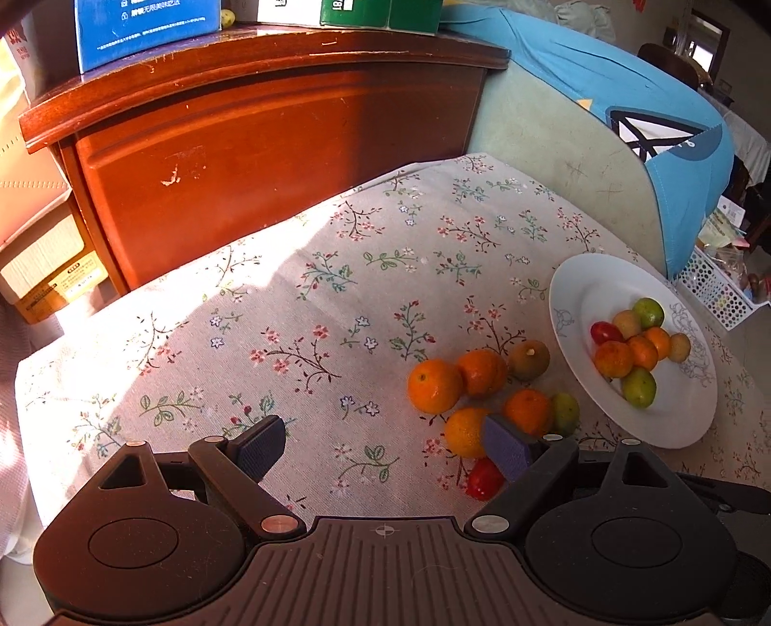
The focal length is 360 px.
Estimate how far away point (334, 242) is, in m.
0.297
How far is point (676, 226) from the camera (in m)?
0.289
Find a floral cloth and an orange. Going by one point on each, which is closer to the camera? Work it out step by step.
Floral cloth: at (309, 322), depth ≈ 24.3 cm
Orange: at (434, 383), depth ≈ 19.8 cm
Compare the depths: 19.8 < 24.3
Answer: orange
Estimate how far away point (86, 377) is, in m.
0.184
